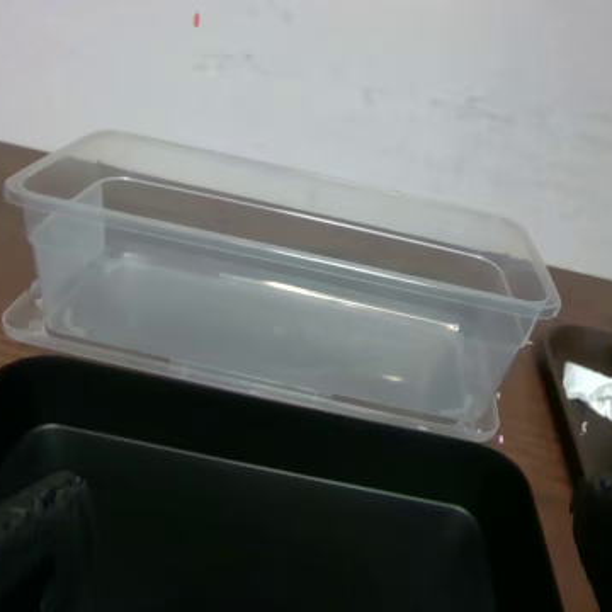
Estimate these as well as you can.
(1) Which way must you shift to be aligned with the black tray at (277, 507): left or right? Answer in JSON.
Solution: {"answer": "left"}
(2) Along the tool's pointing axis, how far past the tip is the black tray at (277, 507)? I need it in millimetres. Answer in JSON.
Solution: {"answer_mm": 136}
